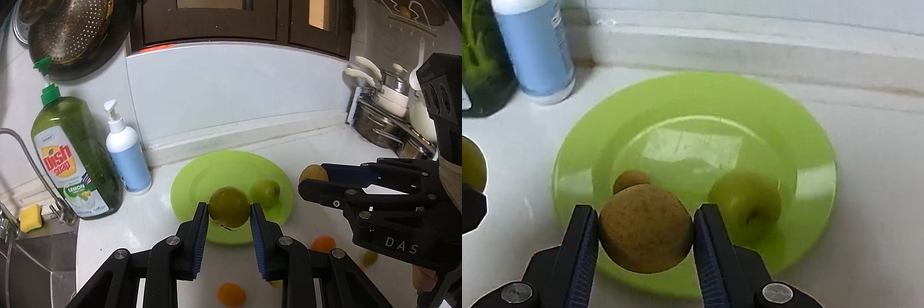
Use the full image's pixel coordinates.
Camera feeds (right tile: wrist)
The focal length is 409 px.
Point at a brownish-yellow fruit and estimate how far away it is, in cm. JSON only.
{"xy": [646, 228], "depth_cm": 11.1}
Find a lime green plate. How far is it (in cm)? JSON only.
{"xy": [798, 140], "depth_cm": 31.9}
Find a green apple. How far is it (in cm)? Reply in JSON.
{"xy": [745, 205], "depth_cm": 24.5}
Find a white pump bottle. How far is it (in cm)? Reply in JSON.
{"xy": [533, 20], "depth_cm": 34.9}
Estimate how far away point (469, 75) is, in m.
0.376
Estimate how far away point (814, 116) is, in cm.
36.1
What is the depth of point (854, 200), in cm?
28.5
